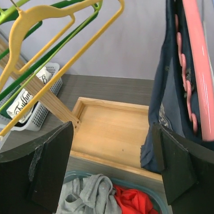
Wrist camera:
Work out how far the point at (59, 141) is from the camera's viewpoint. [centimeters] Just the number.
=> 12
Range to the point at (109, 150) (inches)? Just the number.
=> 25
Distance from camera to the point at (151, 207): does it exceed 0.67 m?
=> no
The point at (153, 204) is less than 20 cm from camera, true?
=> no
